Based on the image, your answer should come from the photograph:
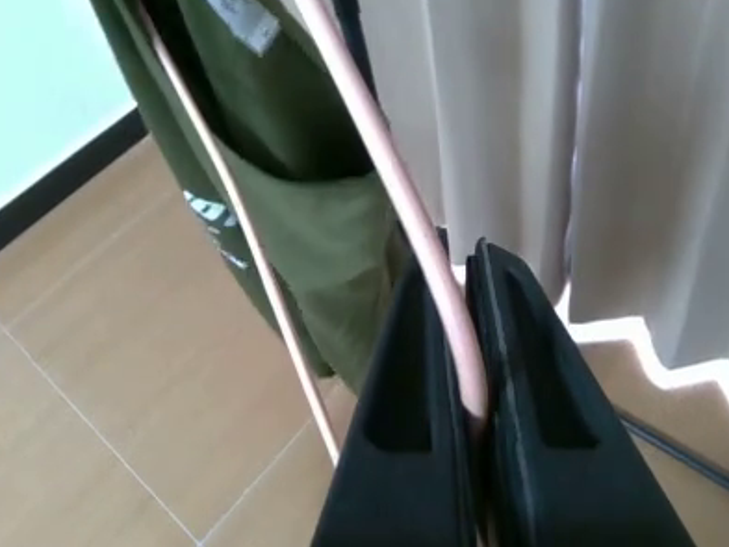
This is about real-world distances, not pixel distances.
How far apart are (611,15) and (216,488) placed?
984 mm

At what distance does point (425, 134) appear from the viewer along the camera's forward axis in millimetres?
1034

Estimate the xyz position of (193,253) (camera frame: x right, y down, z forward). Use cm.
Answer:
(-38.9, -4.5, 143.1)

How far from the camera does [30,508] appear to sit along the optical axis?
1.185 m

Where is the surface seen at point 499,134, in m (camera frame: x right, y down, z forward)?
(0.203, -0.206, 0.887)

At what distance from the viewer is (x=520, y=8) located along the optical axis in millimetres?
706

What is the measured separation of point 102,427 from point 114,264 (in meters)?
0.411

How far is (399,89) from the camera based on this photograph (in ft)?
3.179

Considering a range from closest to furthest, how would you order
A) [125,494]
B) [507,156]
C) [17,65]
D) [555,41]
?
[555,41], [507,156], [125,494], [17,65]

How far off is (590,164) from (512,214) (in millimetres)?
229

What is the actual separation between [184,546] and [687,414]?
892 mm

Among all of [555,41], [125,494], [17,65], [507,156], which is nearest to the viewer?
[555,41]

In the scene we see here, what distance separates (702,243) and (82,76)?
151.7 centimetres

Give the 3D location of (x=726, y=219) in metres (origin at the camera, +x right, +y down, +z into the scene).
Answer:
(0.474, -0.071, 0.751)

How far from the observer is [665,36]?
622mm

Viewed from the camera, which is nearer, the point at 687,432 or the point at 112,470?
the point at 687,432

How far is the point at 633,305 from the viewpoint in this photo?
101.6 cm

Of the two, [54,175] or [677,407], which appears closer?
[677,407]

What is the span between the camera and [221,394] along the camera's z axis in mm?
1217

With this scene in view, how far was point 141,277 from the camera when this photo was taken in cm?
143.6

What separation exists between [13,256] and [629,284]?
1449 mm

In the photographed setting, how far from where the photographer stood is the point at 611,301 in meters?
1.043

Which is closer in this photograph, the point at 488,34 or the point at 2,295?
the point at 488,34
